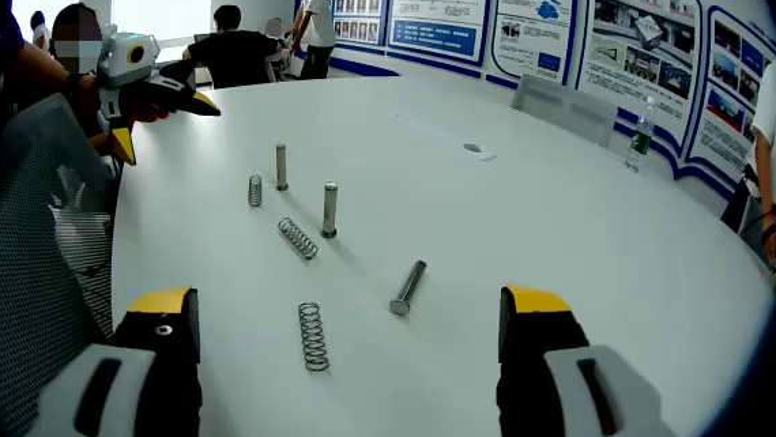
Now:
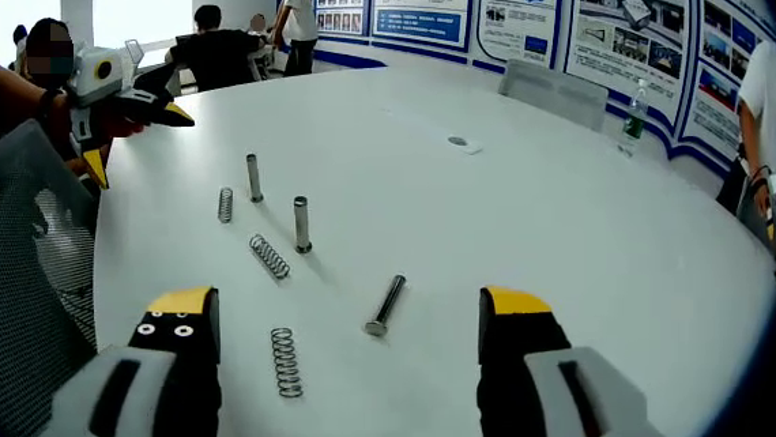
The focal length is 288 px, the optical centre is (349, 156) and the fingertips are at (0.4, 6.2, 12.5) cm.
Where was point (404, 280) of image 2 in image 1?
[425, 266]
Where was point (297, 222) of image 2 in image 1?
[325, 207]
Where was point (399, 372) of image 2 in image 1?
[421, 350]
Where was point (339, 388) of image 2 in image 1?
[364, 363]
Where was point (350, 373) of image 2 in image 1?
[374, 349]
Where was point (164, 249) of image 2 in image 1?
[189, 230]
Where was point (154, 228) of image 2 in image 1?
[178, 209]
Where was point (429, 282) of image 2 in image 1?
[447, 273]
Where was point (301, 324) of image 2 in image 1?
[327, 302]
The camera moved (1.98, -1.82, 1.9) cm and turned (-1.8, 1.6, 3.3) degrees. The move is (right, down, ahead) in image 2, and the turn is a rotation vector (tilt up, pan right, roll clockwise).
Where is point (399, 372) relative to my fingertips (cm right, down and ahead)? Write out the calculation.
Same point in image 1: (421, 350)
Lens distortion: too large to triangulate
Depth: about 15.6 cm
Right of the camera: about 3.5 cm
Down from the camera: about 14.9 cm
From the fingertips = (right, down, depth) - fingertips = (3.5, 14.9, 15.6) - (0.4, 6.2, 12.5) = (3.1, 8.7, 3.1) cm
Would closing now pinch that exact spot? no
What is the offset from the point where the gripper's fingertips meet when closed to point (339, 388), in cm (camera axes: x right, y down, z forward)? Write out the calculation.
Same point in image 1: (364, 363)
Lens distortion: too large to triangulate
Depth: about 14.4 cm
Right of the camera: about -0.7 cm
Down from the camera: about 15.3 cm
From the fingertips = (right, down, depth) - fingertips = (-0.7, 15.3, 14.4) - (0.4, 6.2, 12.5) = (-1.1, 9.1, 1.9) cm
Would closing now pinch that exact spot? no
